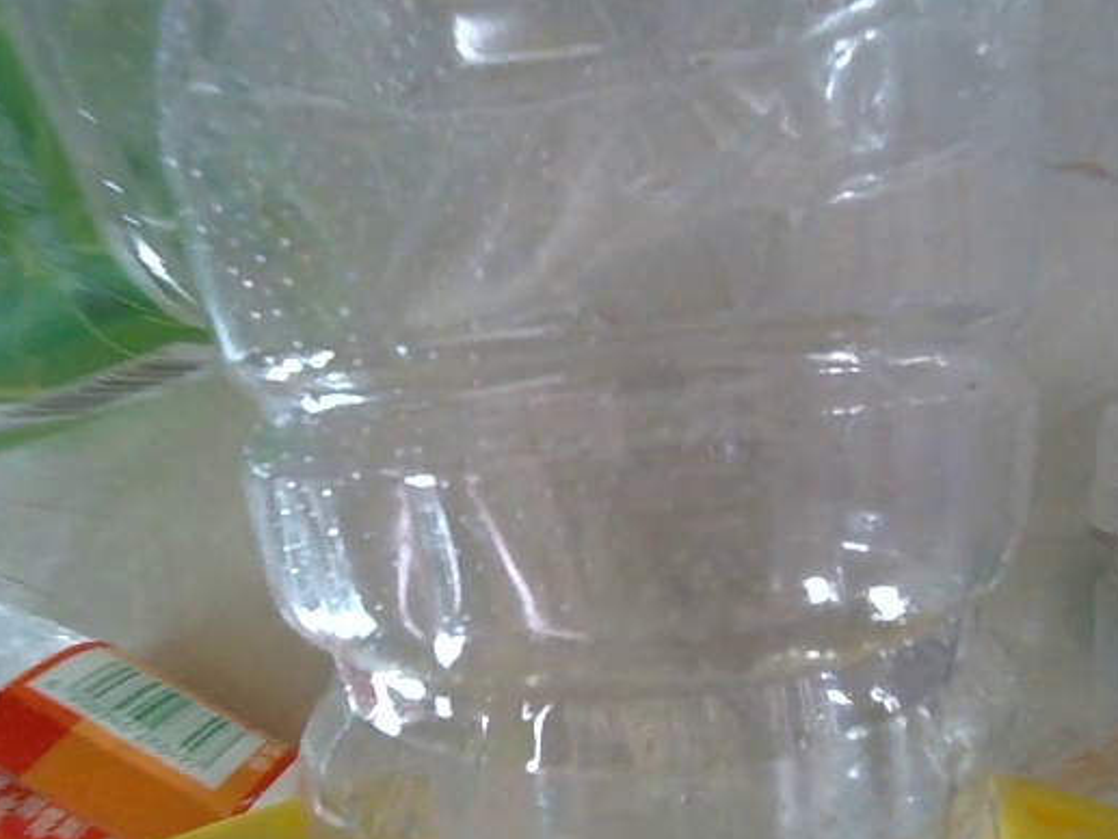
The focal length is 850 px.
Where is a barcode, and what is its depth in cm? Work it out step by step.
Location: (107, 690)
Edge pixels: (60, 664), (241, 765)
Size in the image = sqrt((241 - 60)**2 + (765 - 664)**2) = 207 px
Physical size ~ 3.3 cm
Depth = focal length * physical size / size in the image = 850 * 3.3 / 207 = 13.6 cm
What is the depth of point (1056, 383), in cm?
14.0
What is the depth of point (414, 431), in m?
0.152
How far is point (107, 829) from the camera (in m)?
0.122
